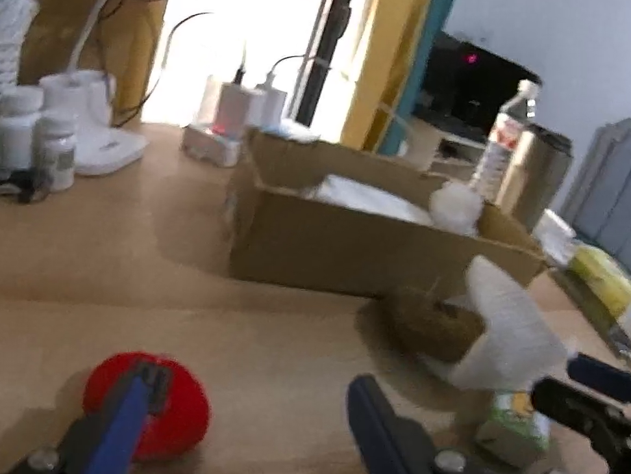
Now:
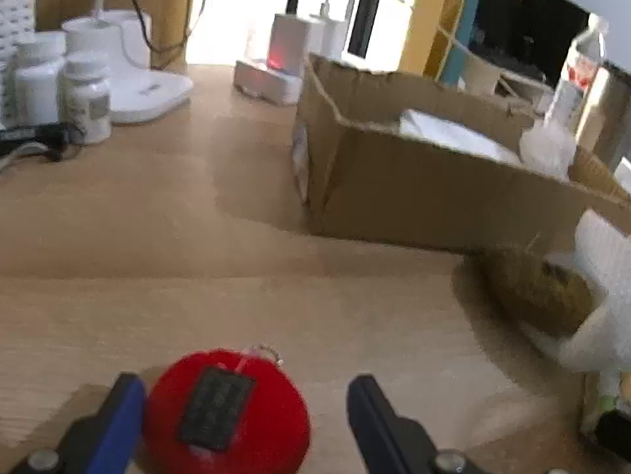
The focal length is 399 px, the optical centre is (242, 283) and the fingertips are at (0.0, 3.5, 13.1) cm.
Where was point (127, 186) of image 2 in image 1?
[85, 230]
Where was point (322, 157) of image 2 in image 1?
[245, 215]
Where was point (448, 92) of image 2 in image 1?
[368, 159]
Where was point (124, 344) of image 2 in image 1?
[77, 358]
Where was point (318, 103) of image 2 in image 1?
[245, 170]
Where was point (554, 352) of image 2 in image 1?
[445, 374]
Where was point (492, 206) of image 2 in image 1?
[393, 256]
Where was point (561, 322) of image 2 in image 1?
[451, 349]
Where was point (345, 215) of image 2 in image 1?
[261, 263]
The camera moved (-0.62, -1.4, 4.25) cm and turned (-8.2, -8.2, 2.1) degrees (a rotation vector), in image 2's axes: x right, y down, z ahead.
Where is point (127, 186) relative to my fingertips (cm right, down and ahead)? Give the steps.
In image 1: (85, 230)
Lens distortion: too large to triangulate
Depth ≈ 22.0 cm
Right of the camera ≈ -6.7 cm
Down from the camera ≈ -5.6 cm
Offset = (right, down, depth) - fingertips = (-6.7, -5.6, 22.0) - (0.0, 3.5, 13.1) = (-6.7, -9.1, 8.9) cm
Would the fingertips close on that exact spot? no
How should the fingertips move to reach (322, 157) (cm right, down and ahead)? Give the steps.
In image 1: (245, 215)
Lens distortion: too large to triangulate
Depth ≈ 18.9 cm
Right of the camera ≈ 4.0 cm
Down from the camera ≈ -6.2 cm
Offset = (right, down, depth) - fingertips = (4.0, -6.2, 18.9) - (0.0, 3.5, 13.1) = (4.0, -9.7, 5.8) cm
Would the fingertips close on that exact spot? no
